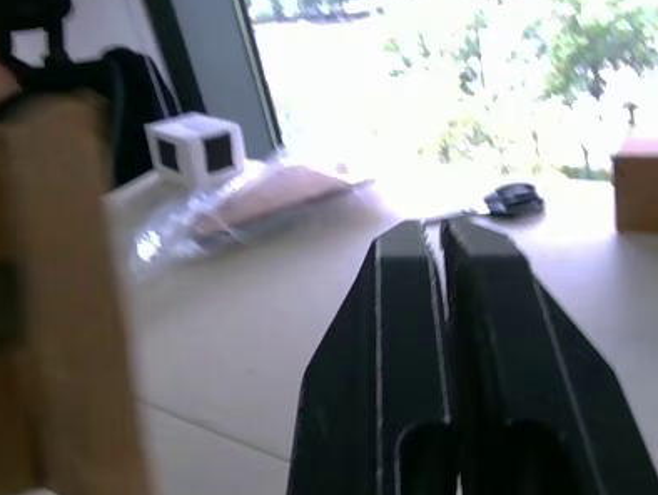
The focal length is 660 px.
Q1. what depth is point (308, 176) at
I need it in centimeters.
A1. 64.2

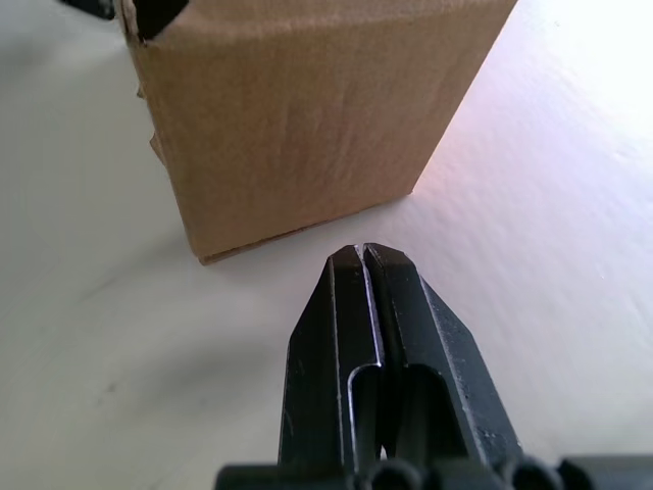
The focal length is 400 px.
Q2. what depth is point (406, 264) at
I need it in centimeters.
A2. 8.0

